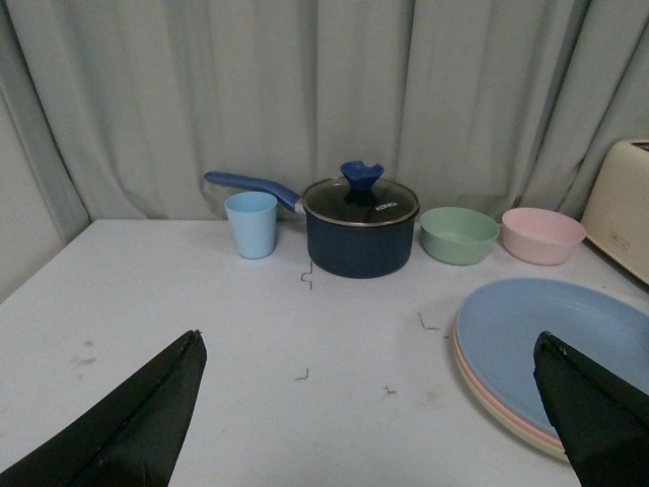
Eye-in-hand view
front-most of the point at (x=586, y=123), the pink plate at (x=490, y=399): the pink plate at (x=490, y=399)
camera-to-beige plate at (x=515, y=427) distance: 339 mm
sensor-to-point at (x=332, y=199) distance: 577 mm
